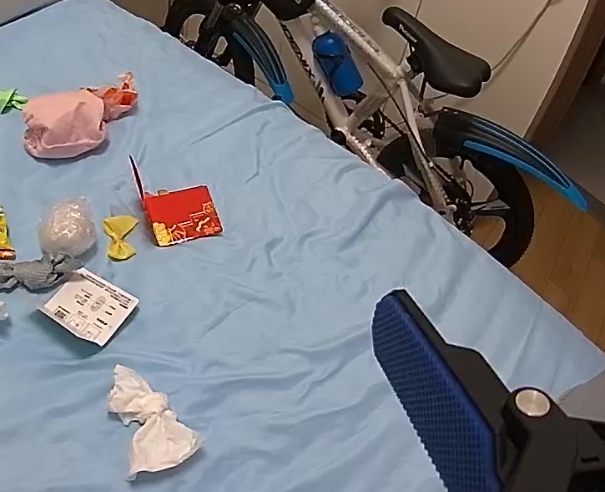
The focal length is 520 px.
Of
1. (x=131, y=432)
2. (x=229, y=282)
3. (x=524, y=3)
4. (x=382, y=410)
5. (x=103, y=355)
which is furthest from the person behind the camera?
(x=524, y=3)

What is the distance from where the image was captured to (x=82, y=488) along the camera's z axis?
1.392ft

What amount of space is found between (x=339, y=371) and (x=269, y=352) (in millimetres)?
83

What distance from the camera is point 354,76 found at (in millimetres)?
1138

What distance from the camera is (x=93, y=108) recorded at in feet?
2.16

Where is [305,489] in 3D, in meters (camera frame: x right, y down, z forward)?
(0.016, 0.249, 0.485)

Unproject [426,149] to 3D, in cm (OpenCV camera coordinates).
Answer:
(28.1, -20.2, 110.6)

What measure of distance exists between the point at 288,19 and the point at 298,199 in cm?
55.2

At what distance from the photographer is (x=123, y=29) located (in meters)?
0.93

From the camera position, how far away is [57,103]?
63.5 centimetres

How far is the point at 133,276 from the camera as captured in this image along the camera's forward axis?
0.59 metres

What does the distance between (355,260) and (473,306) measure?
18.4cm

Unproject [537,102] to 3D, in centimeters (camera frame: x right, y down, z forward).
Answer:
(61.3, -32.4, 117.1)

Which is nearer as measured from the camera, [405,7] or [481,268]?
[481,268]

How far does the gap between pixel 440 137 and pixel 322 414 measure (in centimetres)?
71.9

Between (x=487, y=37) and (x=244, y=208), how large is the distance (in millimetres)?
844

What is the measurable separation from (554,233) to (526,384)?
3.923ft

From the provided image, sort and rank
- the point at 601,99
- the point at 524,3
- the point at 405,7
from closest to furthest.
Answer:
the point at 524,3 → the point at 405,7 → the point at 601,99

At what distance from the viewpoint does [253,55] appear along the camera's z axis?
1.16m

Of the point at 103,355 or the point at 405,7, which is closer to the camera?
the point at 103,355

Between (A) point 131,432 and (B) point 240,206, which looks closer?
(A) point 131,432

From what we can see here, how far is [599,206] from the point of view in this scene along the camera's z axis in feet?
6.00

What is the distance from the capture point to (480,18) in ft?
3.73
